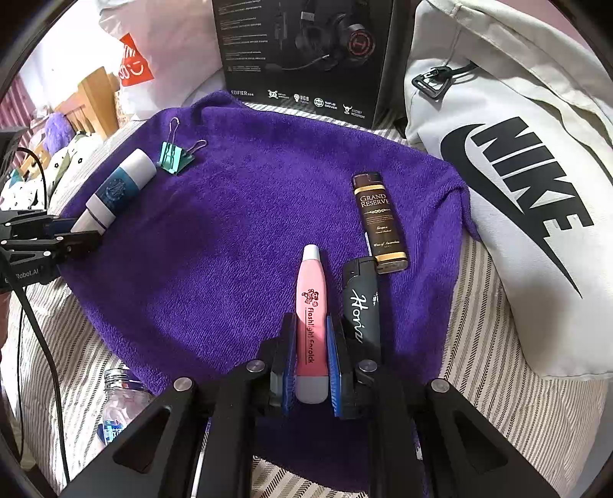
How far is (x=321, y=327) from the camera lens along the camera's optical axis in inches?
4.59

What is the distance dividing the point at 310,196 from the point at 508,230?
5.66 inches

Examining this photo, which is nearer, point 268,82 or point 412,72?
point 412,72

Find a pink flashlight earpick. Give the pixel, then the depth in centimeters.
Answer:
[311,307], 12.2 centimeters

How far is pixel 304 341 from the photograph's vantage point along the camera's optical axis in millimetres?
112

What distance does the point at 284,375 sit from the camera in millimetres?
72

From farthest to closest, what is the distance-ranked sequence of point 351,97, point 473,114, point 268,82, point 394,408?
1. point 268,82
2. point 351,97
3. point 473,114
4. point 394,408

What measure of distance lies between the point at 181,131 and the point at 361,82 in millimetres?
198

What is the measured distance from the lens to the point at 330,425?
0.325 ft

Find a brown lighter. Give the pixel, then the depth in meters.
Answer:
[379,220], 0.149 meters

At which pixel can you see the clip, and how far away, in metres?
(176, 155), 0.180 metres

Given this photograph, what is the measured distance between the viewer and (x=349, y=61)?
0.168 meters

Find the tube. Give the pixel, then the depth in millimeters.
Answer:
(117, 190), 151 millimeters

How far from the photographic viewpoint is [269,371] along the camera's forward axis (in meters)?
0.074

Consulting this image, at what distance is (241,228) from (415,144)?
0.598 feet

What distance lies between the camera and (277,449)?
0.090 m

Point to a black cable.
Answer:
[42, 337]

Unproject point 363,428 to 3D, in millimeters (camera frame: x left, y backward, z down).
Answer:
(-27, -96, 86)

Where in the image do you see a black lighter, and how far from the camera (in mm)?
(360, 307), 120 mm

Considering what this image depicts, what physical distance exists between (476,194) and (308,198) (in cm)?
12.5

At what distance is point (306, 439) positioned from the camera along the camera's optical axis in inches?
3.73

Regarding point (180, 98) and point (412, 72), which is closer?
point (412, 72)

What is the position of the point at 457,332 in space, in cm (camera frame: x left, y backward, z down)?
(-9.7, -12.9, 4.7)
